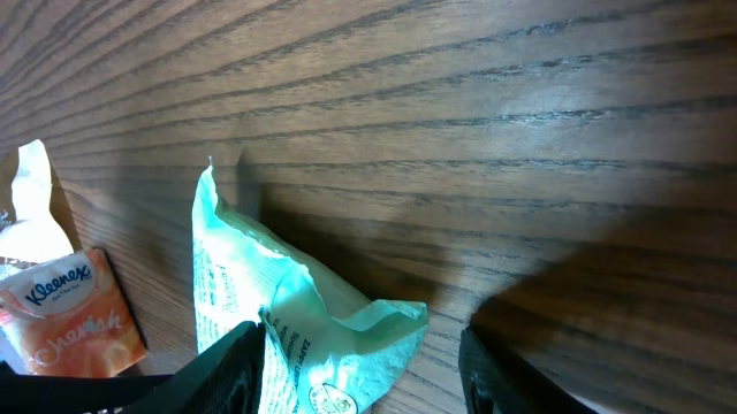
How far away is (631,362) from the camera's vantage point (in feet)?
0.25

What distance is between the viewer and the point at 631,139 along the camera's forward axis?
6.4cm

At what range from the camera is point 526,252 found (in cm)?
8.1

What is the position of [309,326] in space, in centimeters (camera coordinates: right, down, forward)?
(-1.4, 3.0, 9.2)

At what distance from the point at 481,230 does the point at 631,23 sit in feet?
0.15

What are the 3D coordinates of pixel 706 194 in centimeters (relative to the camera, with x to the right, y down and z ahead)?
(5.6, -0.2, 6.1)

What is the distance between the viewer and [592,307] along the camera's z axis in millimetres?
77

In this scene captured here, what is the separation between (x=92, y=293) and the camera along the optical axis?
8.33 inches

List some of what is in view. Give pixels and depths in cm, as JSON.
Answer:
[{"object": "orange tissue pack", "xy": [69, 311], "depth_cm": 20.3}, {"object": "packet", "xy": [289, 311], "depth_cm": 9.7}]

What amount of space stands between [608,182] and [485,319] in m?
0.04

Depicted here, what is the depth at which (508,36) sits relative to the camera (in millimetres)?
69

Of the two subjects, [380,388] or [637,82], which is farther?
[380,388]

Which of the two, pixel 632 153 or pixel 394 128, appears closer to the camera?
pixel 632 153

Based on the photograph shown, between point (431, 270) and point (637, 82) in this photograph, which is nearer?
point (637, 82)

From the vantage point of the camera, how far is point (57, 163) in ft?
0.72

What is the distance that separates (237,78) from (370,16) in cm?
4.9

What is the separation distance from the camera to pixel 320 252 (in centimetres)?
11.7

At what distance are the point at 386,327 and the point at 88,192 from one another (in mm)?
203
